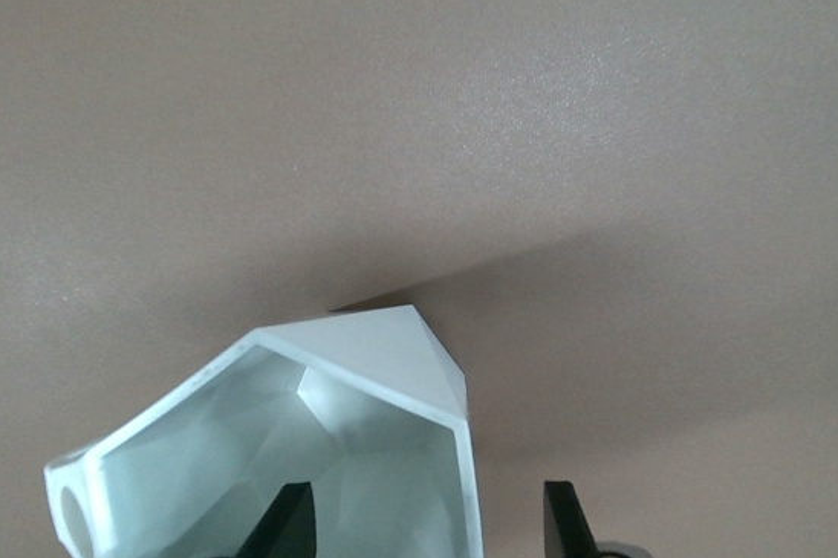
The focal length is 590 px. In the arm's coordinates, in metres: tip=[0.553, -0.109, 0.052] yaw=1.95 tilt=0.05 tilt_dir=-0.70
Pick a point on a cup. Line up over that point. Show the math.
Cup: pixel (375, 364)
Spot straight below the gripper: (434, 474)
Gap right in the image ≈ -0.011 m
Gap up in the image ≈ 0.044 m
Image right, in the arm's axes = (cos(yaw), sin(yaw)) = (cos(1.95), sin(1.95)) = (-0.370, 0.929)
Image up, in the arm's axes = (-sin(yaw), cos(yaw)) = (-0.929, -0.370)
Move = gap right · image right + gap up · image up = -0.011 · (-0.370, 0.929) + 0.044 · (-0.929, -0.370) = (-0.037, -0.026) m
New position = tip + move = (0.553, -0.109) + (-0.037, -0.026) = (0.516, -0.135) m
Length of the move = √((-0.037)² + (-0.026)²) = 0.045 m
Lined up before the move (within 0.02 m)? 0.045 ≥ 0.02, so no
